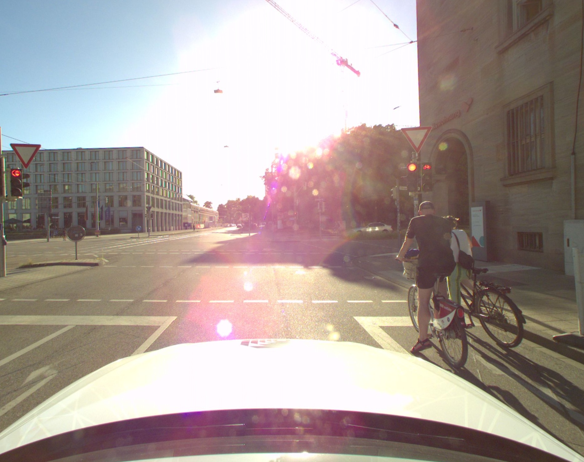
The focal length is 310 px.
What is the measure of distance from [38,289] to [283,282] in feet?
19.8

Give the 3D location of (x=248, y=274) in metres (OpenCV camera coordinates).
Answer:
(-1.43, 1.34, 9.47)

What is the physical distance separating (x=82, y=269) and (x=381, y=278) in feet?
32.2

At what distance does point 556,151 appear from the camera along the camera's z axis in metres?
8.44

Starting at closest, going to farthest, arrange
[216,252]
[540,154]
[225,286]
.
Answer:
[225,286]
[540,154]
[216,252]

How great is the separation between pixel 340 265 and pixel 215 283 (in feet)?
17.7

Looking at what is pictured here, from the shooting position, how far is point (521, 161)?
944 centimetres

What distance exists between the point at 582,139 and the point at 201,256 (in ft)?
44.1

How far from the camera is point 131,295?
21.5 ft

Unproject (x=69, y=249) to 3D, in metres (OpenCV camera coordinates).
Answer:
(-15.26, 1.31, 19.44)

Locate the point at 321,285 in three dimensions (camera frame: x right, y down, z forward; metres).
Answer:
(0.69, 1.37, 7.94)

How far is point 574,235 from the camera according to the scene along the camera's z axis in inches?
305

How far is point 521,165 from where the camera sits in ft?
31.4

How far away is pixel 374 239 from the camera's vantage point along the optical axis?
81.5 ft

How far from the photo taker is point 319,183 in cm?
4371

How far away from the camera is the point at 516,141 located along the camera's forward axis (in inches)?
381

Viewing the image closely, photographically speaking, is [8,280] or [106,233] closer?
[8,280]

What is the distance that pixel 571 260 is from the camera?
3955mm

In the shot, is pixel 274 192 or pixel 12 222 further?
pixel 12 222

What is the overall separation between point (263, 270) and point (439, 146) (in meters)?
9.23

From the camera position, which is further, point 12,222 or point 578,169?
point 12,222

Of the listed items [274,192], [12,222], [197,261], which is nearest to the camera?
[197,261]

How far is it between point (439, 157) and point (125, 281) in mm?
13253
